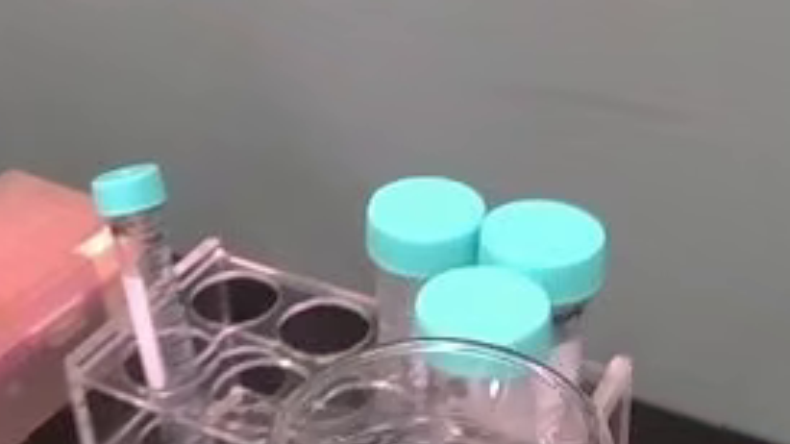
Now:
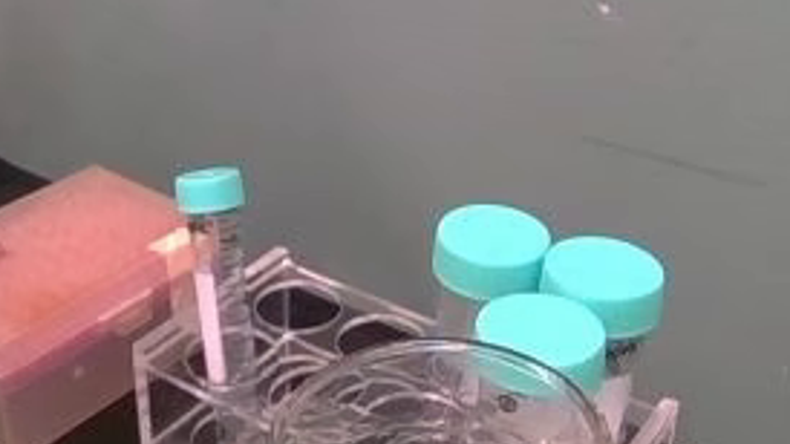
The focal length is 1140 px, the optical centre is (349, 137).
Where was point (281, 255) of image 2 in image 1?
[212, 246]
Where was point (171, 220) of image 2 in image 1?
[94, 221]
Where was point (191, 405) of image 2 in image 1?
[132, 413]
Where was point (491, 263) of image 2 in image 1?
[427, 239]
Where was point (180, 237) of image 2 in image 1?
[105, 239]
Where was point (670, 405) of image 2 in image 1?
[622, 362]
